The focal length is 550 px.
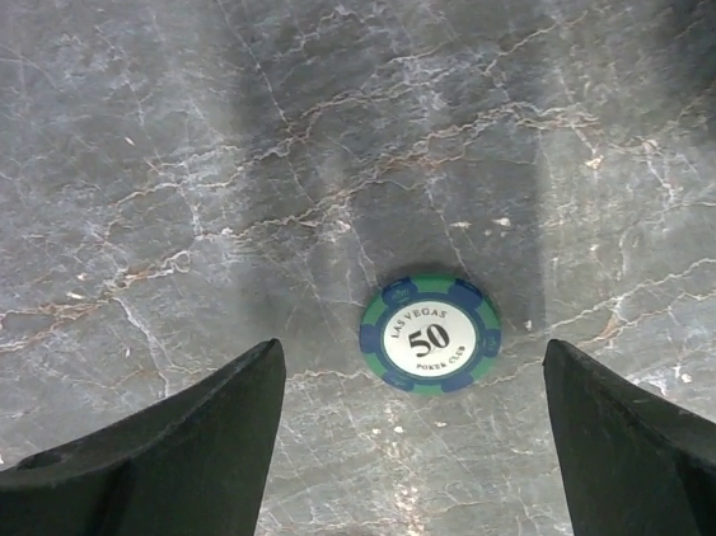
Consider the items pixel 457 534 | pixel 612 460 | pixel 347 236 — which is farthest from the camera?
pixel 457 534

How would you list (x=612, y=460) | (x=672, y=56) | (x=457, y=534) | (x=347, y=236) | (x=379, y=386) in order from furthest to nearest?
(x=457, y=534) → (x=379, y=386) → (x=347, y=236) → (x=672, y=56) → (x=612, y=460)

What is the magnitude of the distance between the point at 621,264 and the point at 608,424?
62 mm

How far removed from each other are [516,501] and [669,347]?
0.255 ft

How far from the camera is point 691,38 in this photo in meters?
0.113

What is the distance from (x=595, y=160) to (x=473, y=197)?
0.031m

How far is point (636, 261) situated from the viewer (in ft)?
0.454

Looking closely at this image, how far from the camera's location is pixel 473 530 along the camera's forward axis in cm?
19.6

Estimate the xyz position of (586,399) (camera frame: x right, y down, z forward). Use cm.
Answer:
(4.5, 2.6, 10.3)

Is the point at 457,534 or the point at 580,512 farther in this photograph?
the point at 457,534

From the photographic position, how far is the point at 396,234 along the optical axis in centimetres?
14.3

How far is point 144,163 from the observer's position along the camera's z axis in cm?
14.1

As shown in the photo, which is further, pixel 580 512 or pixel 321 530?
pixel 321 530

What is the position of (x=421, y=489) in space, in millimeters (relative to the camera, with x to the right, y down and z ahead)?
(22, 77, 188)

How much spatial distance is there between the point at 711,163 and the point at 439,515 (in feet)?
0.476

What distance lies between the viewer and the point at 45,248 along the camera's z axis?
156 millimetres

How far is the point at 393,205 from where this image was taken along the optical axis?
0.139 meters

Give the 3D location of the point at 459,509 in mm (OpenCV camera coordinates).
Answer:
(36, 87, 191)

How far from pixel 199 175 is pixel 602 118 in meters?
0.098

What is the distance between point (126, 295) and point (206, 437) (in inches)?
3.10

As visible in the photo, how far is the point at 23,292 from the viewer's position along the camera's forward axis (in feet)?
0.538

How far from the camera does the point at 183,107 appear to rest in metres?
0.133

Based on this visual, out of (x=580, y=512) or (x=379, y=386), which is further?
(x=379, y=386)
